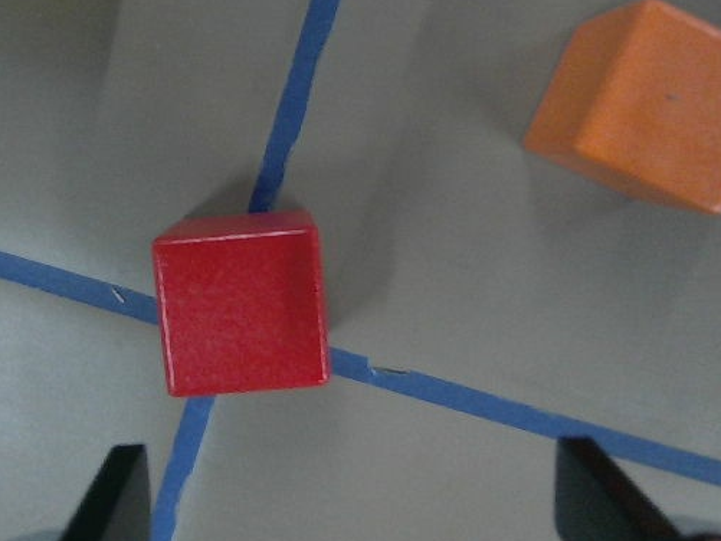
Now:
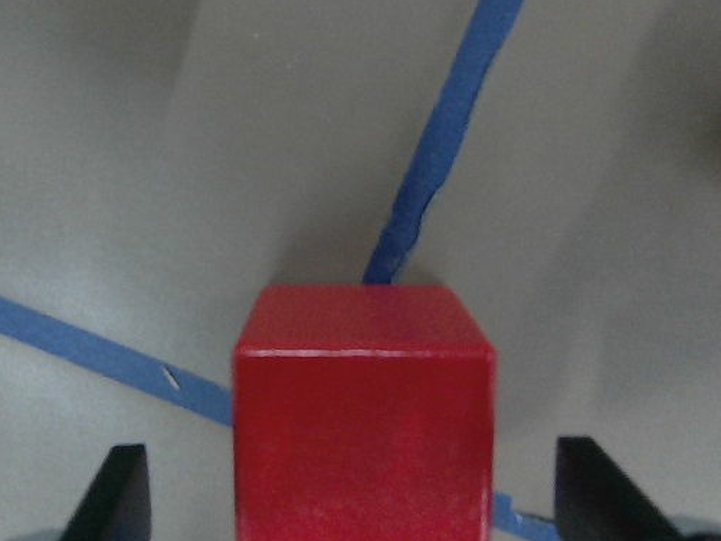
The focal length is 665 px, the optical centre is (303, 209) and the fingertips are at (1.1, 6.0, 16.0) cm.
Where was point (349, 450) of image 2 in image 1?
[233, 300]
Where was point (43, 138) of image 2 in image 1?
[11, 129]
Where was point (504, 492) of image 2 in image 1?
[362, 355]
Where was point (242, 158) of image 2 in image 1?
[156, 133]
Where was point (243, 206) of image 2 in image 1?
[160, 167]
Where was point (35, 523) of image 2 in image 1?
[22, 416]
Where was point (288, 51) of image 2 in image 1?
[181, 55]
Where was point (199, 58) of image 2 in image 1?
[118, 65]
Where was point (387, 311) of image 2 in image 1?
[260, 221]
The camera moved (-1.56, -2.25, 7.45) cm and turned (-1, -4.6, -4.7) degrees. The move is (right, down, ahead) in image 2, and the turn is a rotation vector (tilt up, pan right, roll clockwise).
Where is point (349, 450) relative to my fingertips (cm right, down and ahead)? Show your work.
Same point in image 1: (233, 300)
Lens distortion: small
Corrected for the turn = (233, 300) rotated by (1, 4.6, 4.7) degrees = (280, 284)
Shift in y = 284 - 450 = -166 px
Pixels from centre = 284 - 209 = 75 px
Depth = (focal length × move down - pixels from centre × move ahead) / shift = (665 × (-2.25) - 75 × 7.45) / (-166) = (-1496.25 - 558.75) / (-166) = -2055 / (-166) = 12.4 cm
Right of the camera = (x - centre x) × depth / focal length = (349 - 303) × 12.4 / 665 = 0.9 cm
Down from the camera = (y - centre y) × depth / focal length = (450 - 209) × 12.4 / 665 = 4.5 cm
From the fingertips = (right, down, depth) - fingertips = (0.9, 4.5, 12.4) - (1.1, 6.0, 16.0) = (-0.2, -1.5, -3.6) cm
Would the fingertips close on that exact spot? no
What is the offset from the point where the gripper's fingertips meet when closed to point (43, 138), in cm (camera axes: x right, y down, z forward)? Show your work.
Same point in image 1: (11, 129)
Lens distortion: small
Corrected for the turn = (11, 129) rotated by (1, 4.6, 4.7) degrees = (80, 99)
Shift in y = 99 - 138 = -39 px
Pixels from centre = 99 - 209 = -110 px
Depth = (focal length × move down - pixels from centre × move ahead) / shift = (665 × (-2.25) - (-110) × 7.45) / (-39) = (-1496.25 - (-819.5)) / (-39) = -676.75 / (-39) = 17.4 cm
Right of the camera = (x - centre x) × depth / focal length = (43 - 303) × 17.4 / 665 = -6.8 cm
Down from the camera = (y - centre y) × depth / focal length = (138 - 209) × 17.4 / 665 = -1.9 cm
From the fingertips = (right, down, depth) - fingertips = (-6.8, -1.9, 17.4) - (1.1, 6.0, 16.0) = (-7.9, -7.9, 1.4) cm
Would the fingertips close on that exact spot? no
